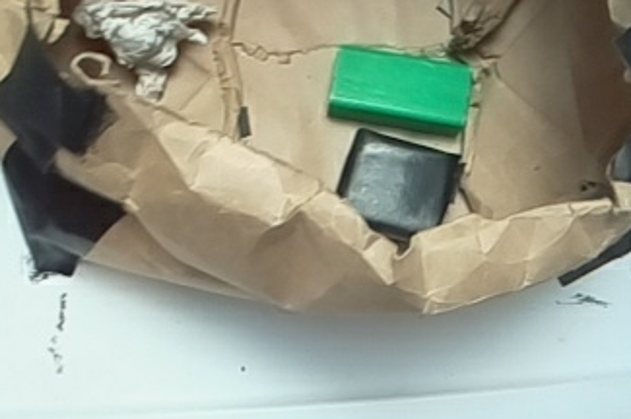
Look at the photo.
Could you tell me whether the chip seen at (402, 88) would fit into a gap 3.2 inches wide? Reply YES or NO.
YES.

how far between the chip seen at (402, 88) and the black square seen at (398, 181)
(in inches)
1.7 inches.

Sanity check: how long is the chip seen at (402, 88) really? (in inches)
2.4 inches.

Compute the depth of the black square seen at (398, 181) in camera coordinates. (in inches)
11.0 inches.

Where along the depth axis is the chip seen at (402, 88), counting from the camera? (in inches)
11.1 inches.

